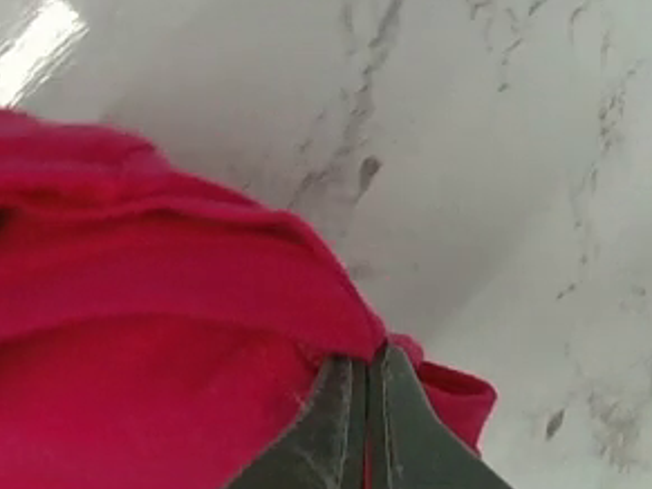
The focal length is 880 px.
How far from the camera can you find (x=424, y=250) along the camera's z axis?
0.346m

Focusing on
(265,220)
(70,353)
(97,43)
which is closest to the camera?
(265,220)

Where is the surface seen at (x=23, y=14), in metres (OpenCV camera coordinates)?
(-0.113, -0.086, 0.335)

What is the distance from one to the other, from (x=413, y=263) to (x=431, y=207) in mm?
23

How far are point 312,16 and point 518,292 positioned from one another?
135 millimetres

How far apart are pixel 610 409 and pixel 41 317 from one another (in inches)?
8.96

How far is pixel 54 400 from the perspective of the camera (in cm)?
26.7

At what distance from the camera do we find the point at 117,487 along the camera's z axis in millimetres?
272

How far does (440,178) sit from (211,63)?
9.8cm

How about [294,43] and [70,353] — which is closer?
[70,353]

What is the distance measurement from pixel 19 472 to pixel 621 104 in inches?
10.02

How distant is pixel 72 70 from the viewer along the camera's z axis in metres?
0.338

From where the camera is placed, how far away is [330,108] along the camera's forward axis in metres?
0.340

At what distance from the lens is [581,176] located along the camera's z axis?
1.125 feet

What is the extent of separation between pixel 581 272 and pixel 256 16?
0.533ft

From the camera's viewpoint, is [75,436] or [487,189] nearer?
[75,436]

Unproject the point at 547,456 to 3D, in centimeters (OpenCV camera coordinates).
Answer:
(9.2, 8.8, 35.7)

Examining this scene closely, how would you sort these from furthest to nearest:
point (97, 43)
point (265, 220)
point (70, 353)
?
point (97, 43), point (70, 353), point (265, 220)

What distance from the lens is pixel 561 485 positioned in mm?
359

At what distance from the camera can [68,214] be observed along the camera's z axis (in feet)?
0.829

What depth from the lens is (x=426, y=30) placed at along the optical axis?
0.336 meters

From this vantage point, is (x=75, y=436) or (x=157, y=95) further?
(x=157, y=95)

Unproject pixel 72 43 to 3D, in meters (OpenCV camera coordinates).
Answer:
(-0.095, -0.076, 0.336)
